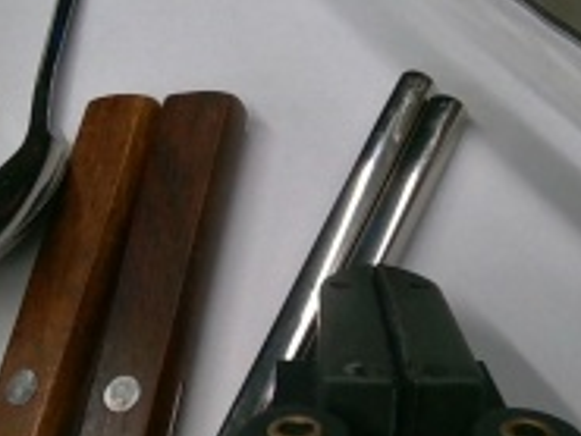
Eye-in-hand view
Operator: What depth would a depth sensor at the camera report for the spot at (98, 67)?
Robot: 0.161 meters
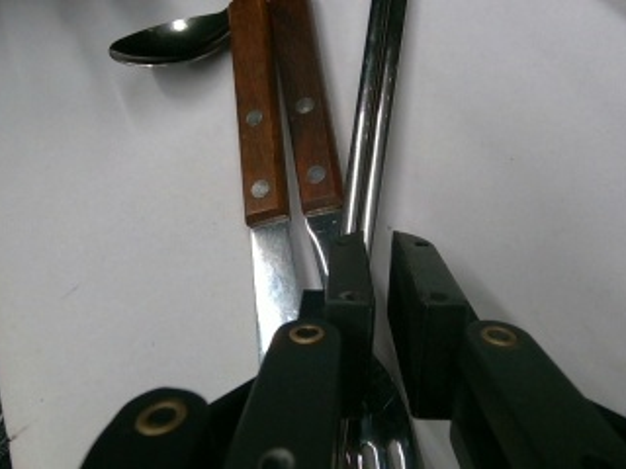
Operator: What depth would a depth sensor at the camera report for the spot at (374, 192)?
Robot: 0.129 meters
